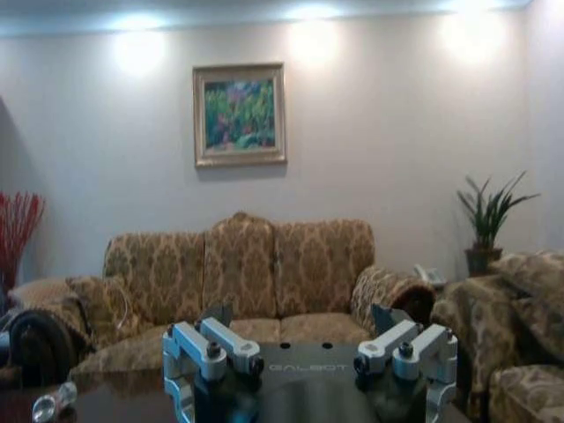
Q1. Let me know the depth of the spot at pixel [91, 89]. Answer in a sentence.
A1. It's about 2.44 m away.

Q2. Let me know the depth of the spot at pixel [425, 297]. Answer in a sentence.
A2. It's about 1.51 m away.

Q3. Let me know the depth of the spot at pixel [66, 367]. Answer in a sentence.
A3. It's about 1.47 m away.

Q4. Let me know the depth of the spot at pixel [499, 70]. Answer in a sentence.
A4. It's about 2.55 m away.

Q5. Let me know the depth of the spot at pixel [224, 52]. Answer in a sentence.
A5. It's about 2.49 m away.

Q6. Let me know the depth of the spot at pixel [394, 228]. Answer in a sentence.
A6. It's about 2.46 m away.

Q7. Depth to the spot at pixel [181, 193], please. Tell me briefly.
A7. Somewhere near 2.42 m.

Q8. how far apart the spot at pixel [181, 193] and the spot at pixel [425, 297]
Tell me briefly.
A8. About 1.92 m, straight-line.

